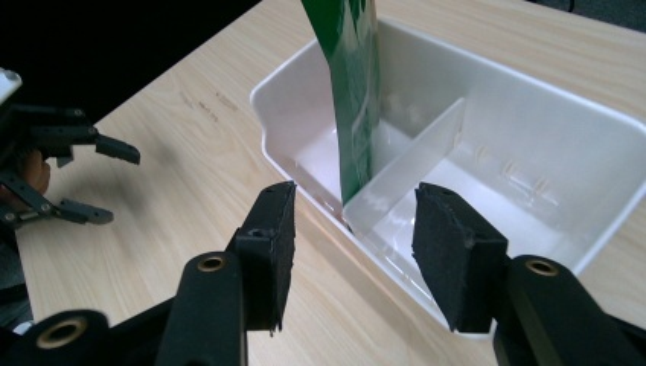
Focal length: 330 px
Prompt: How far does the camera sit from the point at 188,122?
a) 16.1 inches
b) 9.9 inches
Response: a) 16.1 inches

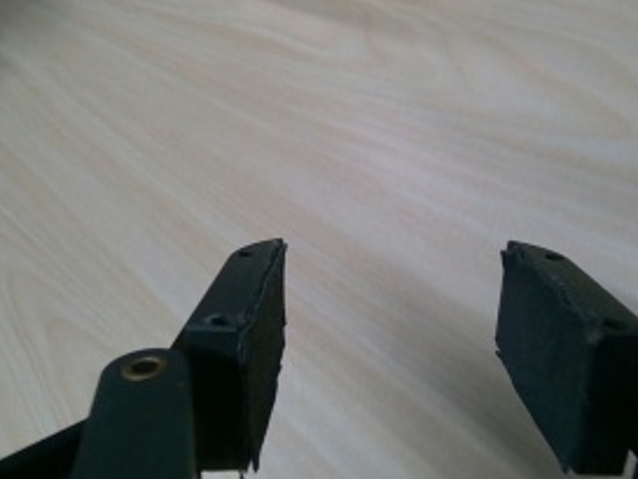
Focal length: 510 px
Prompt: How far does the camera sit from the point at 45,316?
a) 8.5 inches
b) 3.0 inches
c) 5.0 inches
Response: a) 8.5 inches

